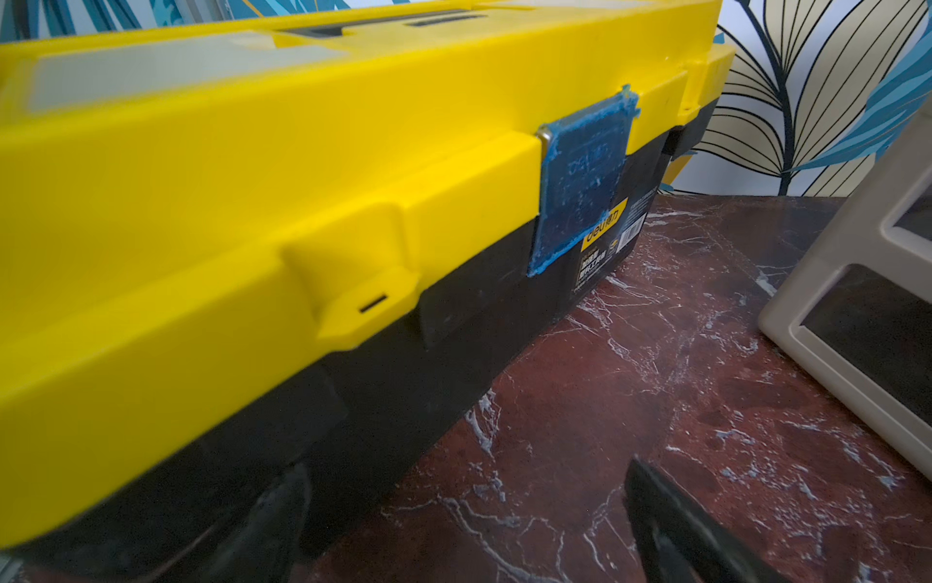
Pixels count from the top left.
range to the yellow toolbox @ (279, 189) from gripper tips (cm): 8.4
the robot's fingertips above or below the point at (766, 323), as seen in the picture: below
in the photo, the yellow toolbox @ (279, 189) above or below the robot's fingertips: above
